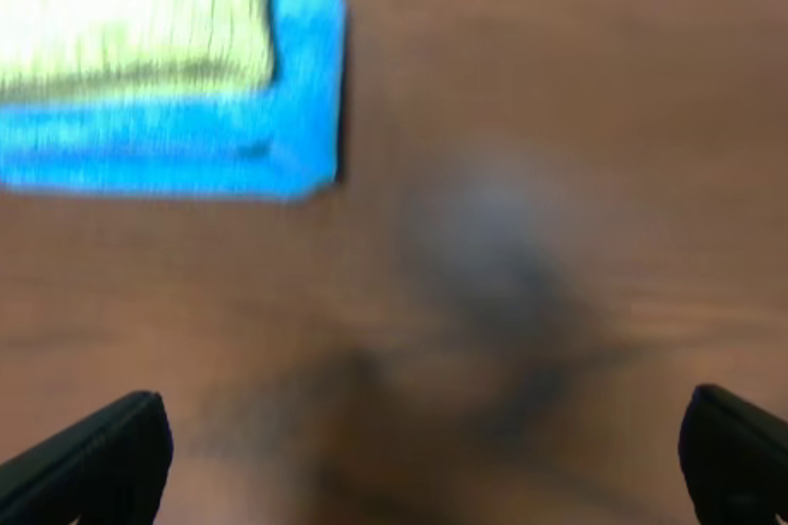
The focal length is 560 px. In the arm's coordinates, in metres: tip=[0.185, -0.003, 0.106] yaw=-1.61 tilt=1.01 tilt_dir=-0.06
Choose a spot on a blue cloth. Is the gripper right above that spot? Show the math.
Blue cloth: at (226, 145)
Spot straight below the gripper: (396, 489)
Gap right in the picture: about -0.074 m
Gap up in the picture: about 0.124 m
Picture right, in the arm's axes = (cos(yaw), sin(yaw)) = (cos(-1.61), sin(-1.61)) = (-0.039, -0.999)
Picture up, in the arm's axes = (-sin(yaw), cos(yaw)) = (0.999, -0.039)
Move = gap right * picture right + gap up * picture up = -0.074 * (-0.039, -0.999) + 0.124 * (0.999, -0.039) = (0.127, 0.069) m
Goal = tip + move = (0.185, -0.003) + (0.127, 0.069) = (0.312, 0.066) m
Distance to move = sqrt(0.127^2 + 0.069^2) = 0.145 m
Lined up (within 0.02 m)? 0.145 >= 0.02, so no
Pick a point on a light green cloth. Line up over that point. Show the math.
Light green cloth: at (85, 4)
Spot straight below the gripper: (396, 489)
Gap right in the picture: about -0.137 m
Gap up in the picture: about 0.177 m
Picture right, in the arm's axes = (cos(yaw), sin(yaw)) = (cos(-1.61), sin(-1.61)) = (-0.039, -0.999)
Picture up, in the arm's axes = (-sin(yaw), cos(yaw)) = (0.999, -0.039)
Move = gap right * picture right + gap up * picture up = -0.137 * (-0.039, -0.999) + 0.177 * (0.999, -0.039) = (0.182, 0.130) m
Goal = tip + move = (0.185, -0.003) + (0.182, 0.130) = (0.367, 0.127) m
Distance to move = sqrt(0.182^2 + 0.130^2) = 0.224 m
Lined up before the move (within 0.02 m)? 0.224 >= 0.02, so no
